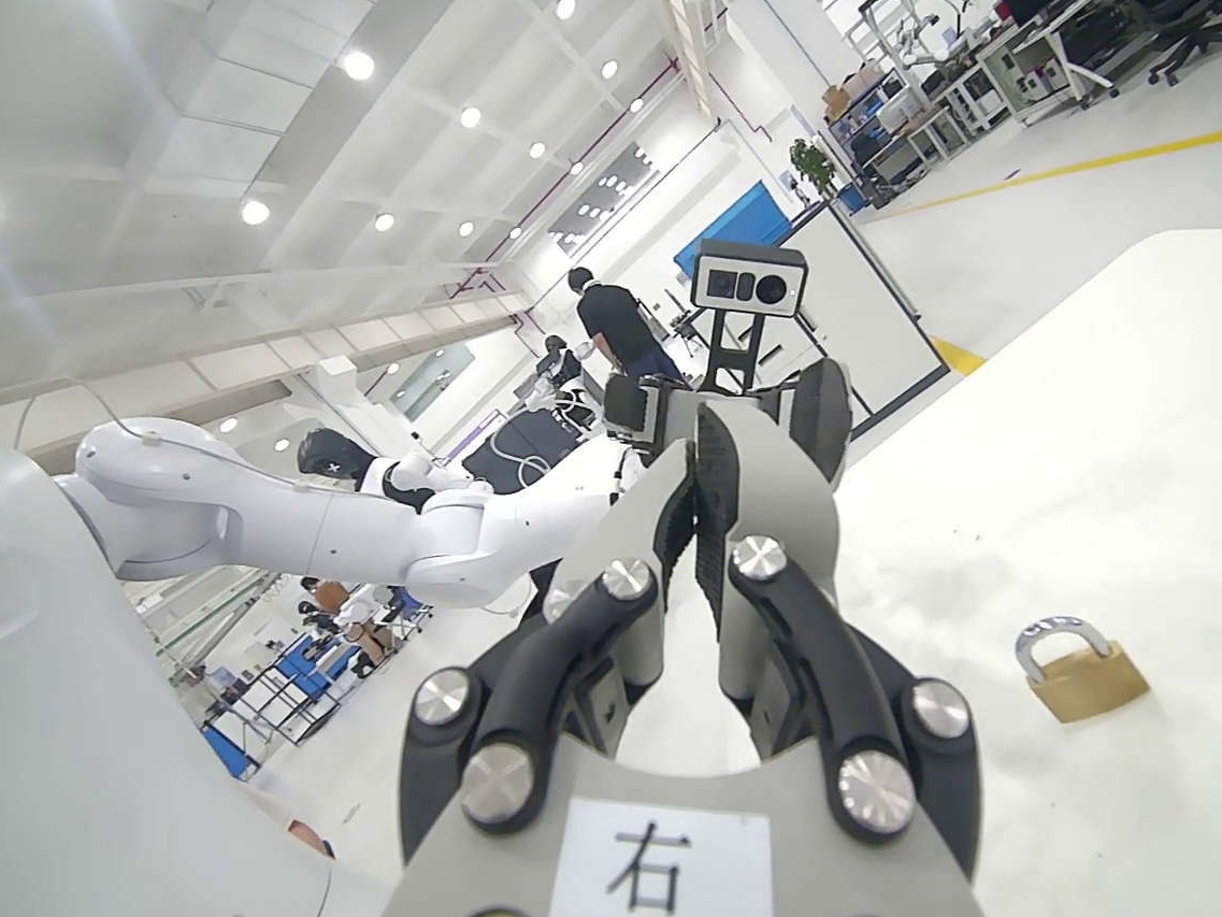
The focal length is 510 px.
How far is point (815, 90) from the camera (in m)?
5.235
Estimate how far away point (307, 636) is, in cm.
451.6
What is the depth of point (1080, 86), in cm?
364.6
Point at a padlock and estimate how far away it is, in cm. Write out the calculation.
Position in the image: (1092, 681)
Opposite edges: (1036, 693), (1113, 642)
Apparent span = sqrt((1113 - 1036)^2 + (693 - 642)^2) = 92 px
Actual span ≈ 4.2 cm
Depth = focal length * actual span / apparent span = 510 * 4.2 / 92 = 23.3 cm
